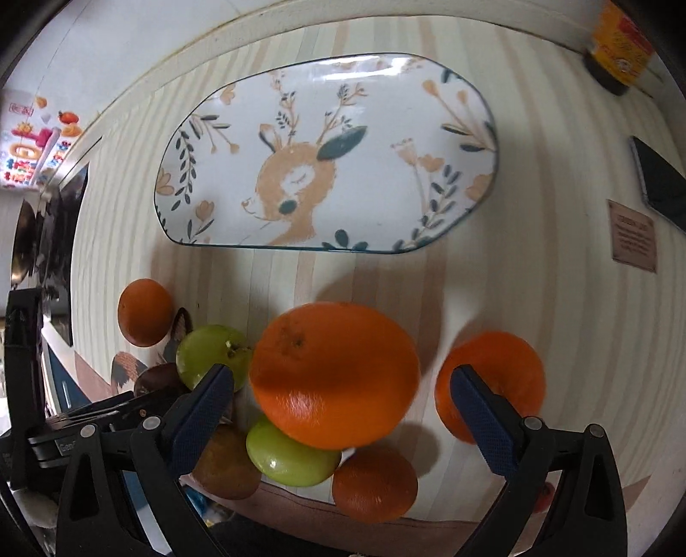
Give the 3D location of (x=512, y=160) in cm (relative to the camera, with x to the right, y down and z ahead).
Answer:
(11.7, -9.0, 13.7)

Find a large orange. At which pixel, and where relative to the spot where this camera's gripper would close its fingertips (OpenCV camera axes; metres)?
(335, 375), offset (-0.004, -0.002, -0.026)

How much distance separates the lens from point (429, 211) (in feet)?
0.46

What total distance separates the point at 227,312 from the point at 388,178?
0.15 m

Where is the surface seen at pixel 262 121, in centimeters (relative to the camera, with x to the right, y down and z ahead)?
(-6.6, -14.1, 18.0)

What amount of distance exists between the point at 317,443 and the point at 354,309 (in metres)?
0.07

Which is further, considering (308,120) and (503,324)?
(308,120)

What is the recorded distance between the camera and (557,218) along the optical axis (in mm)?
129

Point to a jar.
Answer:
[618, 47]

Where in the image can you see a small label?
[633,242]

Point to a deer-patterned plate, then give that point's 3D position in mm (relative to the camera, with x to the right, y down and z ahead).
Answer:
(386,129), at (30, -110, 154)

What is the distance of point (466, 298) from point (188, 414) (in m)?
0.15

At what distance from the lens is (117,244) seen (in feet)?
0.82

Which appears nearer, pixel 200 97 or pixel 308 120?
pixel 308 120

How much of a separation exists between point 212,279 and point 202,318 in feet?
0.12

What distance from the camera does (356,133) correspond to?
15.9 centimetres

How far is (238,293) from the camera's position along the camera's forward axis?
0.626ft

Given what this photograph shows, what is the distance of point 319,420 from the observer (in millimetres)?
104

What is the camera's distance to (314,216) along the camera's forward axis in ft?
0.54

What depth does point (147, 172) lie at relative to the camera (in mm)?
235

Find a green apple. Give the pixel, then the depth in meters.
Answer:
[292, 459], 0.128 meters
